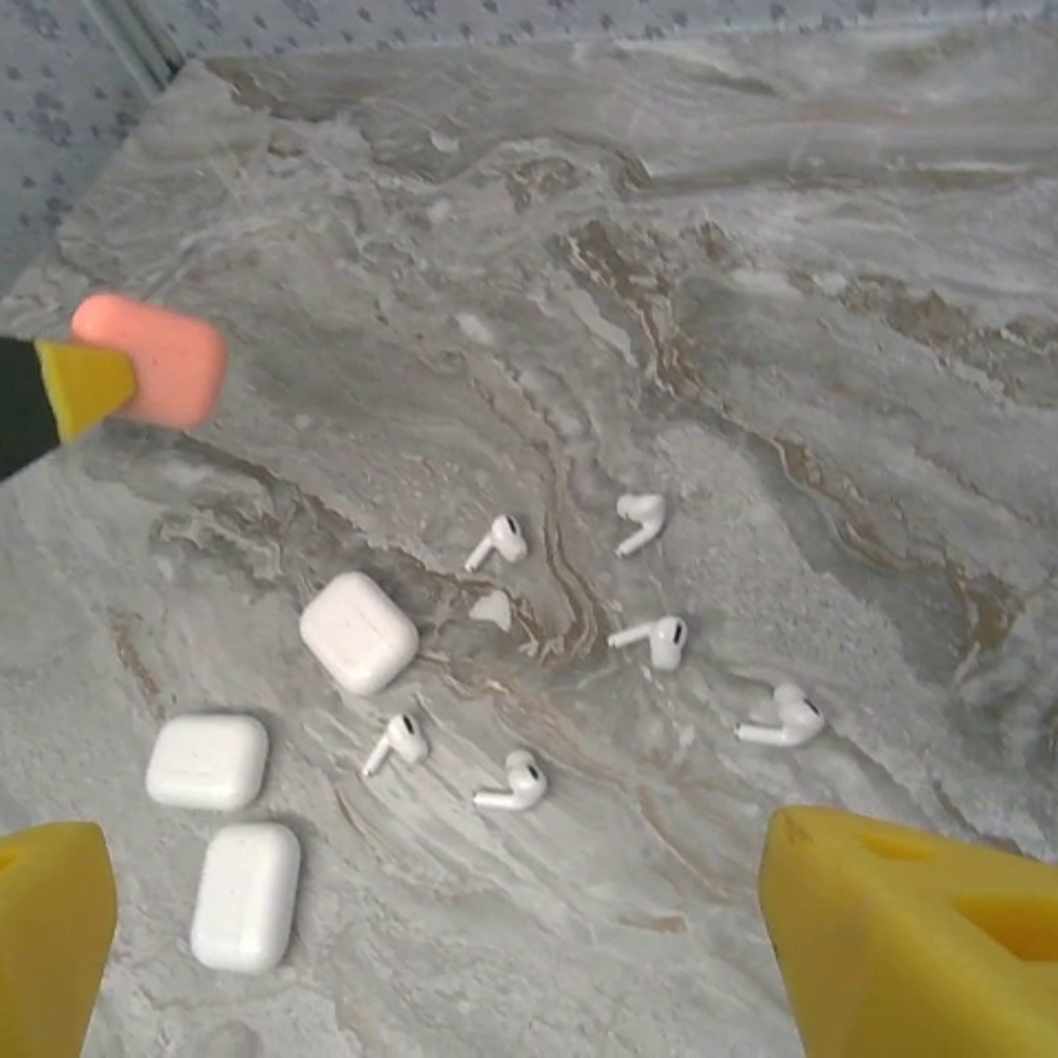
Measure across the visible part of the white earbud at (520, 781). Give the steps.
True span ≈ 2.5 cm
Endpoints: (495, 810), (535, 765)
Apparent span = √((535 - 495)² + (810 - 765)²) = 60 px
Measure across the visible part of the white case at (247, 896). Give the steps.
True span ≈ 4.1 cm
Endpoints: (200, 888), (293, 904)
Apparent span = √((293 - 200)² + (904 - 888)²) = 94 px
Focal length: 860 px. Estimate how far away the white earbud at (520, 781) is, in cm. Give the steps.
Distance = focal length · true span / apparent span = 860 · 2.5 / 60 = 35.8 cm
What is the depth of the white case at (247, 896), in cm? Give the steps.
Distance = focal length · true span / apparent span = 860 · 4.1 / 94 = 37.5 cm
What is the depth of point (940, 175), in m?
0.434
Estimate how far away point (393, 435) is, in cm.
47.9
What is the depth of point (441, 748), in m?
0.381
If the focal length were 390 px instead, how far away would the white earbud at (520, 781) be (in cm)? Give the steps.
Distance = focal length · true span / apparent span = 390 · 2.5 / 60 = 16.2 cm
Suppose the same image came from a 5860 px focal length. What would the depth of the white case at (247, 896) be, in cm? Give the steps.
Distance = focal length · true span / apparent span = 5860 · 4.1 / 94 = 255.6 cm
